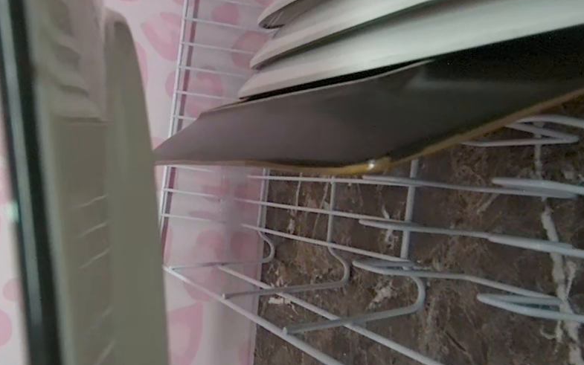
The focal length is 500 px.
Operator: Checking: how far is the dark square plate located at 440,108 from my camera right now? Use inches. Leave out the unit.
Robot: 6.7
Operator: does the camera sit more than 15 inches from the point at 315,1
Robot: Nope.
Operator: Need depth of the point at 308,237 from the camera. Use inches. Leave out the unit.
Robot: 20.2
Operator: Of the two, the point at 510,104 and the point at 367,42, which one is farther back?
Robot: point at 367,42
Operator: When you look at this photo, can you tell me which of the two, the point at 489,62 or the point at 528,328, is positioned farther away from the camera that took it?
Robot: point at 528,328
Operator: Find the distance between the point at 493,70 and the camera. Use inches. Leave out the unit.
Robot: 7.5
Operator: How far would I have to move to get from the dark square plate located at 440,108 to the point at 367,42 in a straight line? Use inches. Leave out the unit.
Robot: 1.9
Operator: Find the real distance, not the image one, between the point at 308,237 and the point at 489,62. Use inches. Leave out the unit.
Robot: 13.1
